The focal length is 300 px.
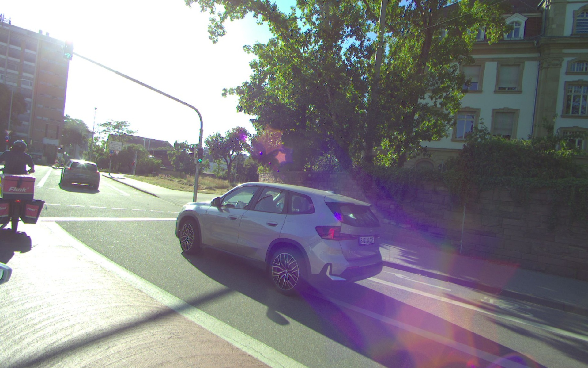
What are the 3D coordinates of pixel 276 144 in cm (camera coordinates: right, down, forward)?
(-110, -264, 1757)

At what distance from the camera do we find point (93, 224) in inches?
319

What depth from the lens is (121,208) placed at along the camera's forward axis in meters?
12.2

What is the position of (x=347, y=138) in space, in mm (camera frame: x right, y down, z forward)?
(2368, -2344, 13646)

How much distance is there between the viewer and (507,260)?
8.77 meters

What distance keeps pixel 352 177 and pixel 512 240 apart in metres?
5.90

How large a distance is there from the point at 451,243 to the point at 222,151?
4986 centimetres

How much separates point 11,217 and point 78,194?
37.0ft

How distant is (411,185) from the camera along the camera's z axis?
423 inches

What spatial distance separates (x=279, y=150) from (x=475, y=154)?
10458 millimetres

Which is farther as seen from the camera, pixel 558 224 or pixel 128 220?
pixel 128 220

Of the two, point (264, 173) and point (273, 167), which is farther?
point (264, 173)

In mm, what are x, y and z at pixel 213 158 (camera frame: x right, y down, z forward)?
(-15078, -6039, 56020)

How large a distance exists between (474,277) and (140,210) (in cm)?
1177

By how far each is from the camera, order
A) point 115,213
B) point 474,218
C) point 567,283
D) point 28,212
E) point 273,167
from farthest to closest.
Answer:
point 273,167, point 115,213, point 474,218, point 567,283, point 28,212

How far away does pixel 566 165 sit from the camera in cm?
889

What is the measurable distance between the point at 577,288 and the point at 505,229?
2.16 metres

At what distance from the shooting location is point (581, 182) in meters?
7.88

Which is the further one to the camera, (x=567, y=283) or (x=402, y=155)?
(x=402, y=155)

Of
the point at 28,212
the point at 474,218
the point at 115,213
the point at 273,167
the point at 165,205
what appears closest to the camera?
the point at 28,212

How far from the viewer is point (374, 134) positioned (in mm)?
12011

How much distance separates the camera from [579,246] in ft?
25.8

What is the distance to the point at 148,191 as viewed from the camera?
78.1 ft
